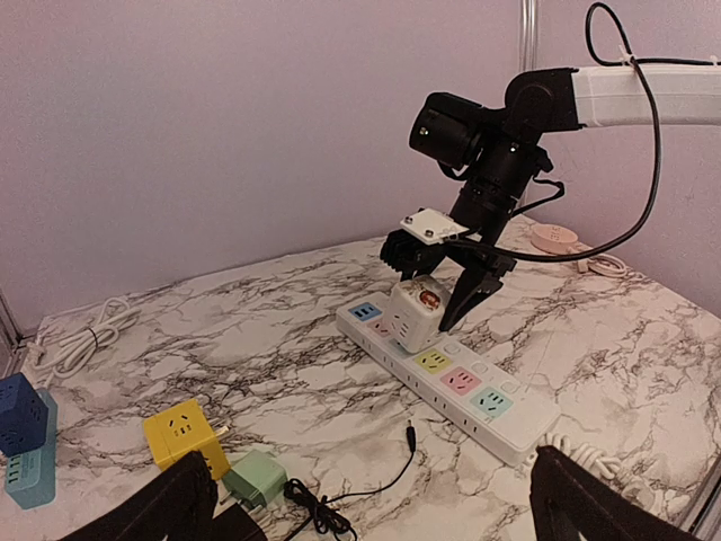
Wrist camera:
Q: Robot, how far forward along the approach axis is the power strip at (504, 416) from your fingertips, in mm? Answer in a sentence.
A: Counting only the direction the gripper points, the power strip at (504, 416) is ahead of the jaw tips by 184 mm.
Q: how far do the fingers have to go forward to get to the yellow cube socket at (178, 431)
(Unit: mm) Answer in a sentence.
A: Only counting the approach direction, the yellow cube socket at (178, 431) is forward of the fingertip plane by 140 mm.
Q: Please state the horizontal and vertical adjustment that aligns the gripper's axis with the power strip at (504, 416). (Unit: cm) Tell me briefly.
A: Go 12.8 cm to the right and 17.1 cm down.
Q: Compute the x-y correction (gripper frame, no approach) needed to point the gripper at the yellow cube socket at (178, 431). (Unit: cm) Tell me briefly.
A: It's 16.5 cm to the left and 15.1 cm down.
